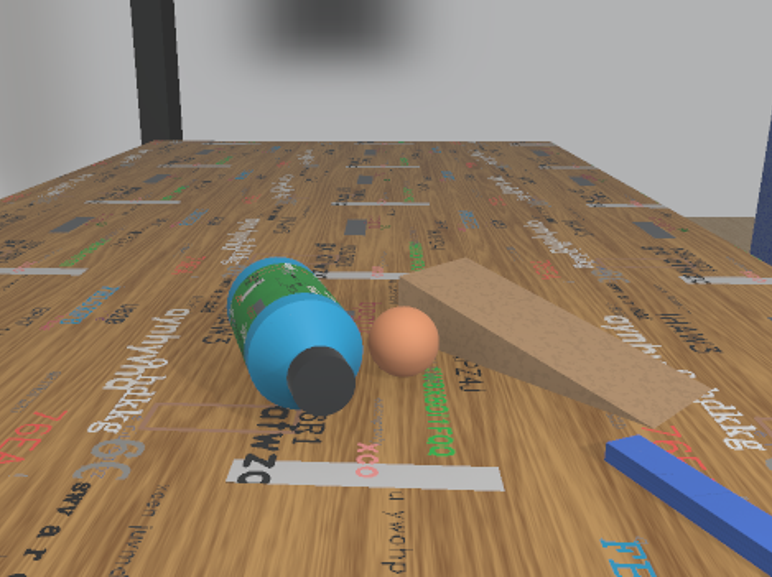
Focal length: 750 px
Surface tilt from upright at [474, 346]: 0 deg
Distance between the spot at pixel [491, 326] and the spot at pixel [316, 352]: 134 mm
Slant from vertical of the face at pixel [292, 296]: 82 deg
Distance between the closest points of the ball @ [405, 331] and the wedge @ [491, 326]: 23 mm
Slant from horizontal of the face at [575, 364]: 13 deg
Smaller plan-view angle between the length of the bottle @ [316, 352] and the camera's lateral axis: 72 deg
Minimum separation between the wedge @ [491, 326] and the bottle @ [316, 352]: 50 mm
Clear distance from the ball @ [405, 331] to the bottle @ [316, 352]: 13 mm
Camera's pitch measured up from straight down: 72 deg
